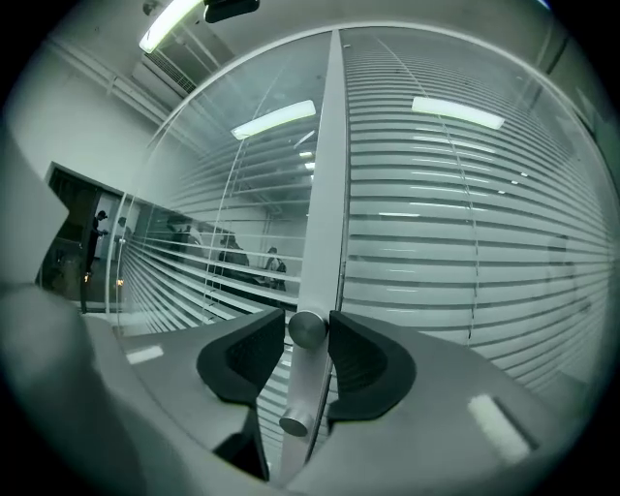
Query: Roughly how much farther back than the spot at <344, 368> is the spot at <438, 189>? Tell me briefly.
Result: Depth-wise, the spot at <438, 189> exceeds the spot at <344, 368> by 5 cm.
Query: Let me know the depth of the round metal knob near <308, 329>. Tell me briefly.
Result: The round metal knob near <308, 329> appears at a camera distance of 10 cm.
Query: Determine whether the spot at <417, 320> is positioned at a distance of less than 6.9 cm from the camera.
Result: No.
